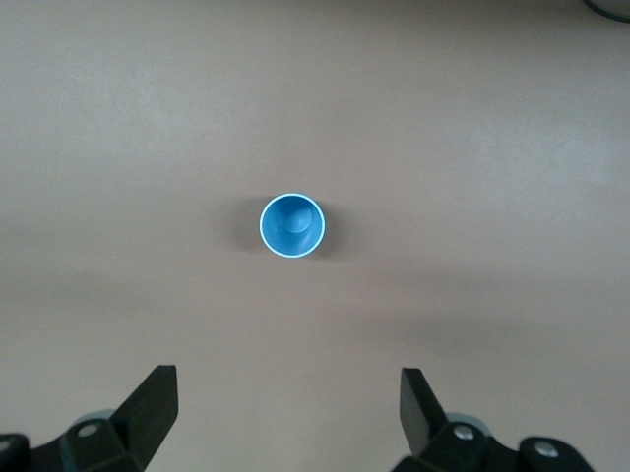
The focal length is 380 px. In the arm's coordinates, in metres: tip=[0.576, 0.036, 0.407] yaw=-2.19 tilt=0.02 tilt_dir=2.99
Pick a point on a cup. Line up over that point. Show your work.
Cup: at (292, 226)
Going straight down, the gripper lands at: (303, 250)
Error right in the picture ≈ -0.017 m
Error up in the picture ≈ 0.022 m
Picture right, in the arm's axes = (cos(yaw), sin(yaw)) = (cos(-2.19), sin(-2.19)) = (-0.580, -0.814)
Picture up, in the arm's axes = (-sin(yaw), cos(yaw)) = (0.814, -0.580)
Move = error right × picture right + error up × picture up = -0.017 × (-0.580, -0.814) + 0.022 × (0.814, -0.580) = (0.028, 0.001) m
Goal = tip + move = (0.576, 0.036) + (0.028, 0.001) = (0.604, 0.037) m
Distance to move = √(0.028² + 0.001²) = 0.028 m
Lined up before the move (within 0.02 m)? 0.028 ≥ 0.02, so no
